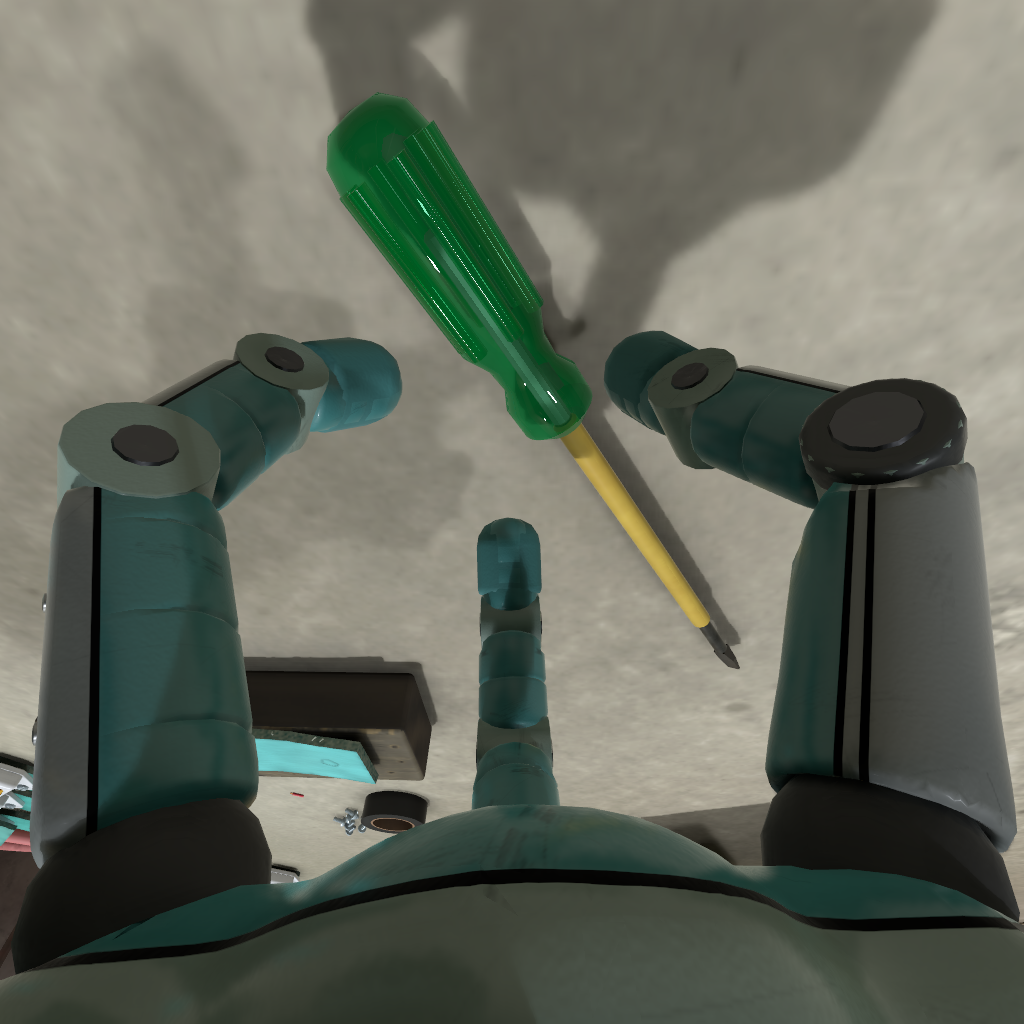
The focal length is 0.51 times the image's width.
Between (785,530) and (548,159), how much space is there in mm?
162

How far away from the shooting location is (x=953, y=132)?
0.126 meters

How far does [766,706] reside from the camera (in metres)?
0.326

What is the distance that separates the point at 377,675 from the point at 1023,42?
331 mm

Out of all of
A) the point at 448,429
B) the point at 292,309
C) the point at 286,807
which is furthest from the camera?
the point at 286,807

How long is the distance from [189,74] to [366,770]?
0.298 meters

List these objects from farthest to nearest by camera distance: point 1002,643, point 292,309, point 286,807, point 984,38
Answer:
point 286,807 → point 1002,643 → point 292,309 → point 984,38

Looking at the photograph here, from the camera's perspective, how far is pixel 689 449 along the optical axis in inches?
4.01

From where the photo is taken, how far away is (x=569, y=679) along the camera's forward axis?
313 millimetres

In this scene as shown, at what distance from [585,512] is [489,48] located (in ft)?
0.475

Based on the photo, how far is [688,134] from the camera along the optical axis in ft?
0.420

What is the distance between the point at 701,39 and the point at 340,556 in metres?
0.210

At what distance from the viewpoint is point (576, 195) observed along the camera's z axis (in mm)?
138

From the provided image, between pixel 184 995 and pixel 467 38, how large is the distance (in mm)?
156

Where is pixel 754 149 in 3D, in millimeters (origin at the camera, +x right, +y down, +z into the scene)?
(57, -86, 130)

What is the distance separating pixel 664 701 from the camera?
0.327m

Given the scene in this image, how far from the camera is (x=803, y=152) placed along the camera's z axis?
13.0 centimetres

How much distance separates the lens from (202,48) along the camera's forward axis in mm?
120

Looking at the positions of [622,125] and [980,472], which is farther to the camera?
[980,472]

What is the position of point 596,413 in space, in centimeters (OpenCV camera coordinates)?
(2.8, -3.3, 18.4)

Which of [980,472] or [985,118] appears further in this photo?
[980,472]

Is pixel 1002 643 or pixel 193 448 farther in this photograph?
pixel 1002 643

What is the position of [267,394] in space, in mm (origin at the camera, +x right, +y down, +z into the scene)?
(-40, -19, 90)
